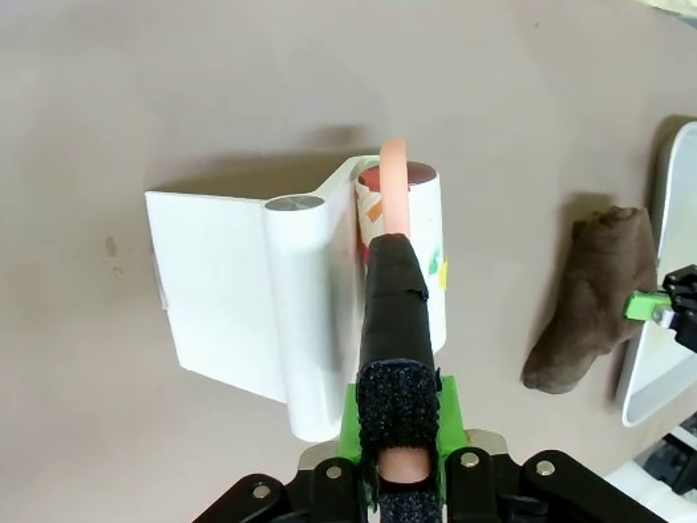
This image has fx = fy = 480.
How much distance separates the camera from the spot at 223,329?
0.230 metres or so.

Distance to the spot at 60,390 exceeds distance to the roller handle seen at 392,298 by how much?
Around 0.092 metres deeper.

What's the range from the camera to the spot at 105,373?
It's 0.247 metres away.

Who is nearer to the camera, the spot at 631,352 or the spot at 533,240?
Pretty sure it's the spot at 533,240.

